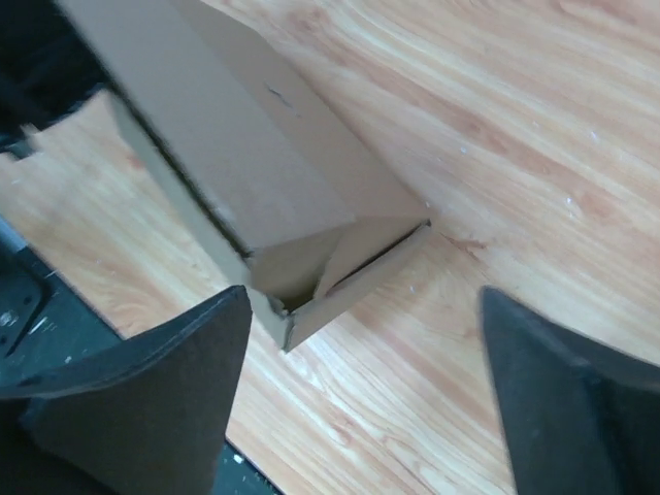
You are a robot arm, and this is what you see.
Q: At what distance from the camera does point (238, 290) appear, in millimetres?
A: About 145 millimetres.
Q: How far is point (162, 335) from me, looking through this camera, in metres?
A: About 0.103 metres.
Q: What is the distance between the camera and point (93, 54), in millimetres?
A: About 227 millimetres.
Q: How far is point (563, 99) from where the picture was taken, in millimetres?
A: About 252 millimetres.
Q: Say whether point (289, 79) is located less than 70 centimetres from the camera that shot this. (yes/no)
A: Yes.
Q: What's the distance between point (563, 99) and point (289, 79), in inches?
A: About 6.6 inches.
